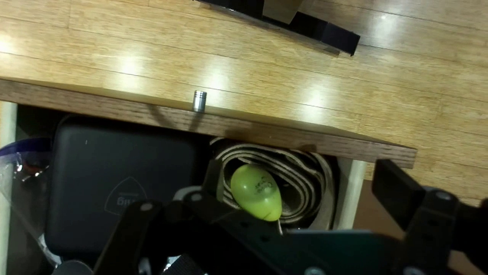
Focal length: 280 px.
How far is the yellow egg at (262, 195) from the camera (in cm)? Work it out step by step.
Real size ~ 5.3 cm
Edges: (232, 176), (282, 207)
Size in the image = sqrt((282 - 232)**2 + (207 - 176)**2) = 59 px
Distance from the camera = focal length * real size / size in the image = 280 * 5.3 / 59 = 25.2 cm
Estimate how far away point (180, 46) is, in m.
1.159
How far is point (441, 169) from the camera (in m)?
1.220
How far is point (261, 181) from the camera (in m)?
0.246
